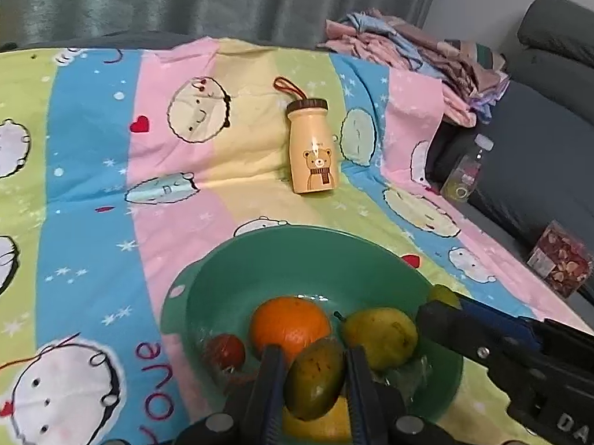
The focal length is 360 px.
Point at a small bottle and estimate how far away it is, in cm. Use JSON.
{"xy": [314, 156], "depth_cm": 48.6}
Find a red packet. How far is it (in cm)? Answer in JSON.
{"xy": [561, 258], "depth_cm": 55.1}
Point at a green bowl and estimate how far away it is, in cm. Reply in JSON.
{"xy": [346, 273], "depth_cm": 33.3}
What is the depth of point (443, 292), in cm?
17.8
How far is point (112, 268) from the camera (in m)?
0.316
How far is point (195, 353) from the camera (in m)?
0.201
